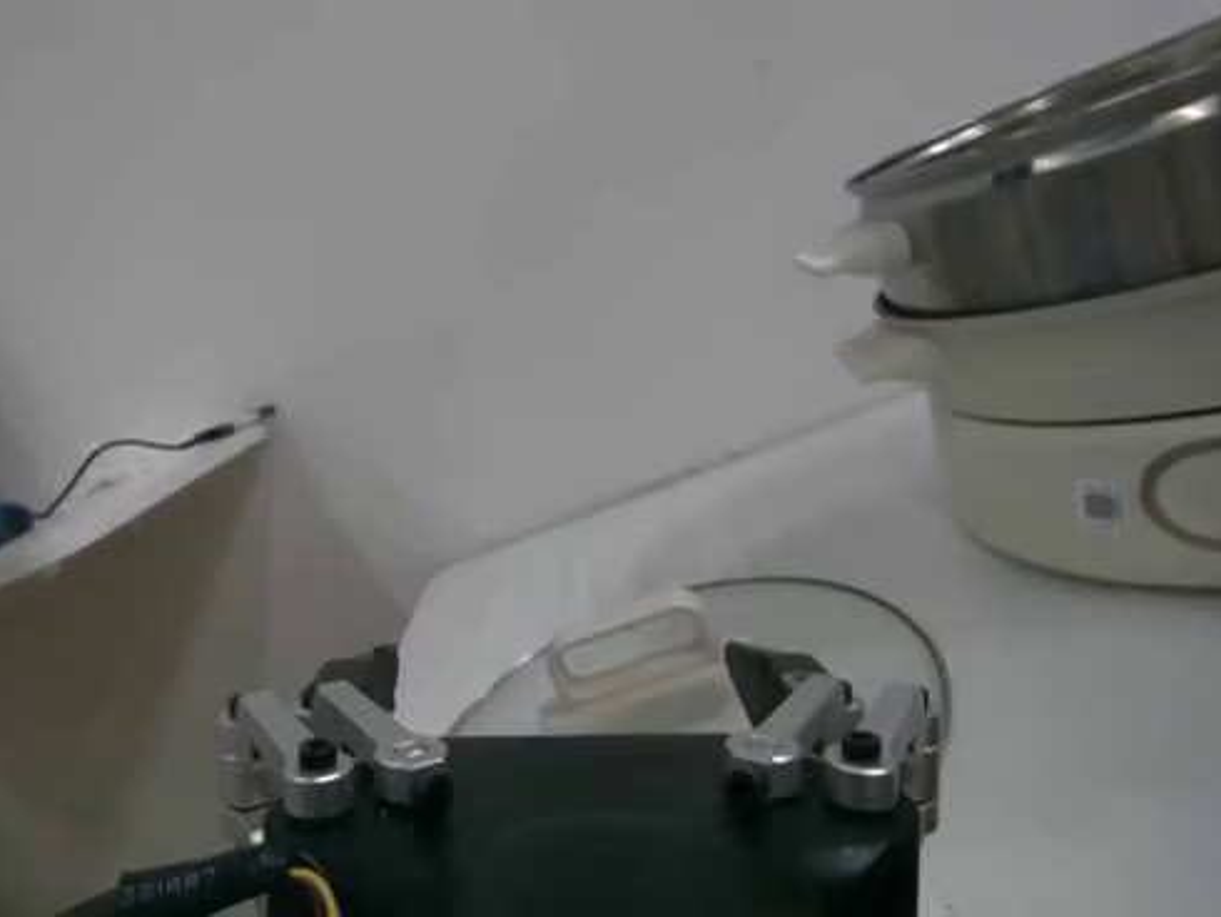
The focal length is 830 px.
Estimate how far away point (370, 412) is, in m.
0.812
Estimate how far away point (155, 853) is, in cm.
96.2
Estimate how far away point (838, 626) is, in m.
0.452
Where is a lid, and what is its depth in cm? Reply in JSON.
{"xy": [639, 676], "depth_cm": 43.0}
